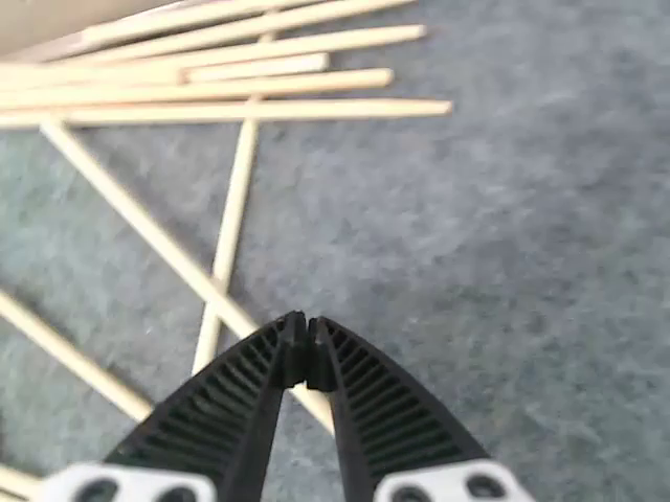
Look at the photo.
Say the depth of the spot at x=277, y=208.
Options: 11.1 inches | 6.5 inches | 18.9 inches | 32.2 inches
6.5 inches
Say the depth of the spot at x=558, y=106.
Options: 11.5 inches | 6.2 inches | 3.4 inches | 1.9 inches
6.2 inches
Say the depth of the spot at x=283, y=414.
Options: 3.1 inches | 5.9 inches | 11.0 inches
5.9 inches
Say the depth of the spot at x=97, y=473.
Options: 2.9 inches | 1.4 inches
2.9 inches
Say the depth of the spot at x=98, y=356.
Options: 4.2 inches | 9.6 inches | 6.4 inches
6.4 inches
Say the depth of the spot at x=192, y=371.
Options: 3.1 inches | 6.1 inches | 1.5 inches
6.1 inches
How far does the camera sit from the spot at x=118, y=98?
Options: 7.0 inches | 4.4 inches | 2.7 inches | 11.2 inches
7.0 inches
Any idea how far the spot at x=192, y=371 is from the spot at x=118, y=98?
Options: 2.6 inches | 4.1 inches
4.1 inches
